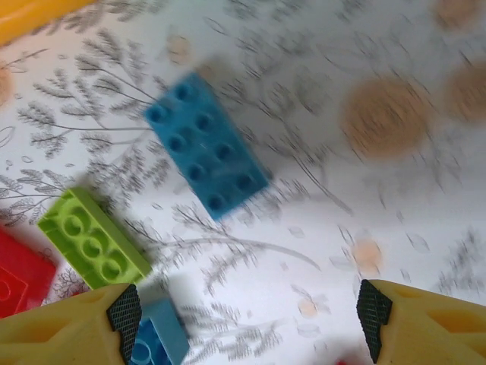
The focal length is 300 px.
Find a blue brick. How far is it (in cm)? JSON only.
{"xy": [193, 125], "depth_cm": 13.3}
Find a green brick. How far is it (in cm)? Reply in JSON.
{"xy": [93, 245], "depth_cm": 16.6}
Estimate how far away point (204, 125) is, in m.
0.133
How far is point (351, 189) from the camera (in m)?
0.145
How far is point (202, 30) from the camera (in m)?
0.148
